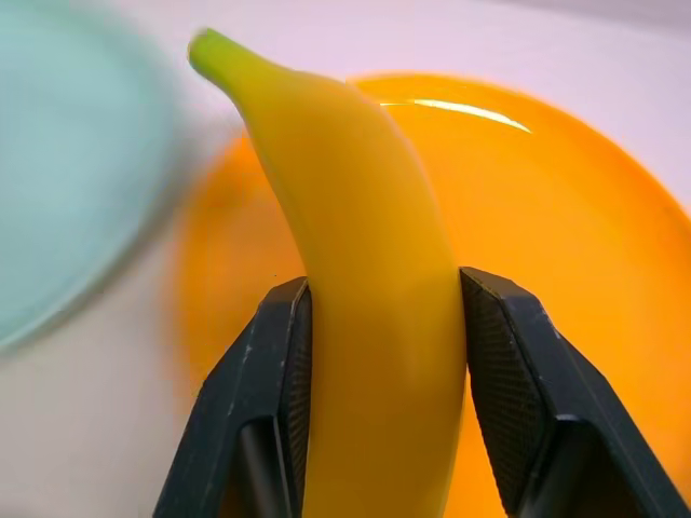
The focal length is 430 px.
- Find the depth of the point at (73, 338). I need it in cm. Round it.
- 14 cm
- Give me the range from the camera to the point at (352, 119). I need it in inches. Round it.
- 4 in
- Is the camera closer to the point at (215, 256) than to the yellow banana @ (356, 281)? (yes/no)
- no
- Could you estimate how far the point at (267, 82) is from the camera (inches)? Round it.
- 4 in
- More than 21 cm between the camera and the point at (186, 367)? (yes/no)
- no
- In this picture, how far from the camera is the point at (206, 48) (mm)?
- 103 mm
